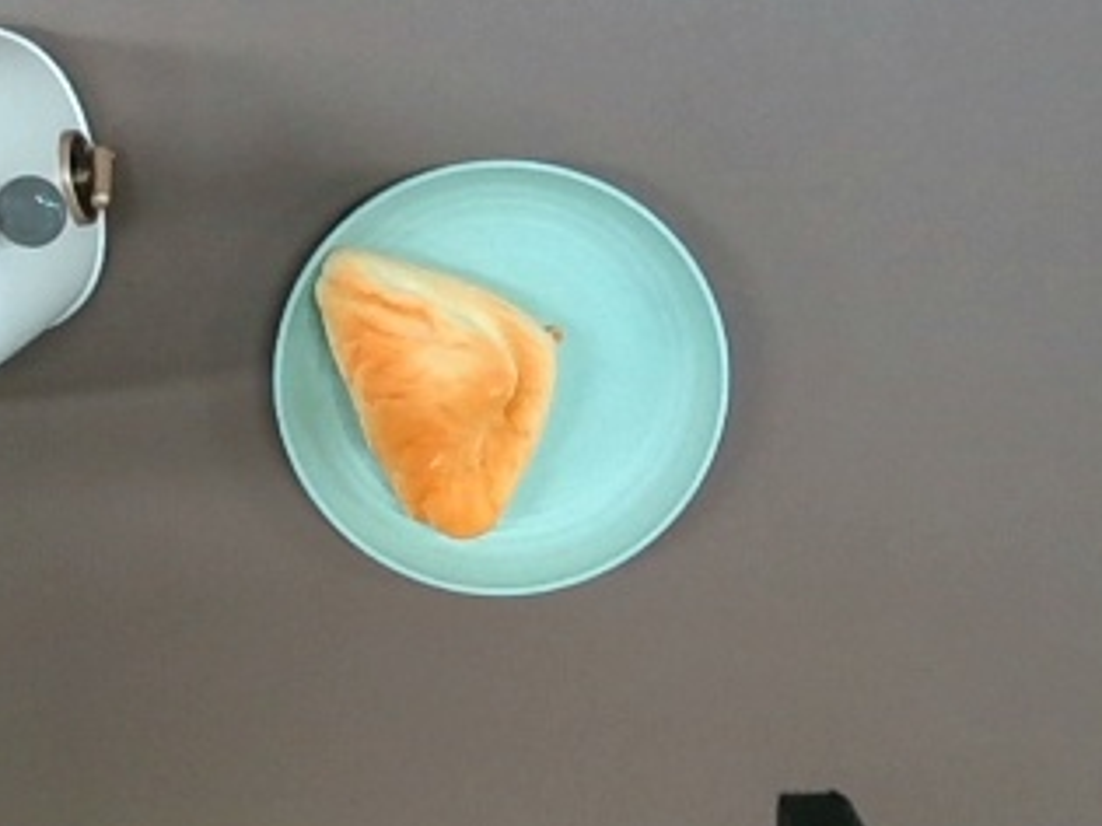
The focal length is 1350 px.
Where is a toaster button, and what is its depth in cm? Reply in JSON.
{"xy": [96, 180], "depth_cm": 55.0}
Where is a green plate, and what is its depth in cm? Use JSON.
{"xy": [638, 407], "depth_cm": 60.2}
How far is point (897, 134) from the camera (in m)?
0.578
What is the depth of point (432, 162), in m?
0.585
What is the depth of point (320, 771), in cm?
65.6
